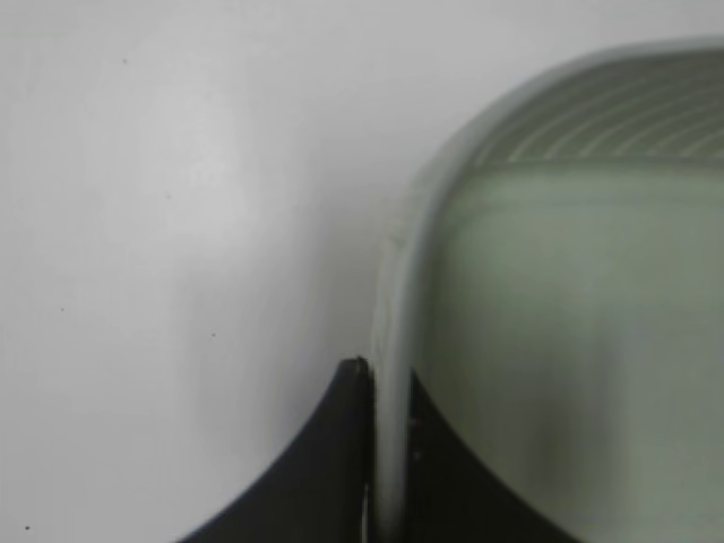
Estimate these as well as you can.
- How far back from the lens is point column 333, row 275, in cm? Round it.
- 24 centimetres.
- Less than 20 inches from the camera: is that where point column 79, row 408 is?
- Yes.
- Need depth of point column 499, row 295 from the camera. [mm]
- 188 millimetres.
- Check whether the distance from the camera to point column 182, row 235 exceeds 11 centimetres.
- Yes.
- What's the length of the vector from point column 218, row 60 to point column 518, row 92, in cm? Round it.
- 12 centimetres.
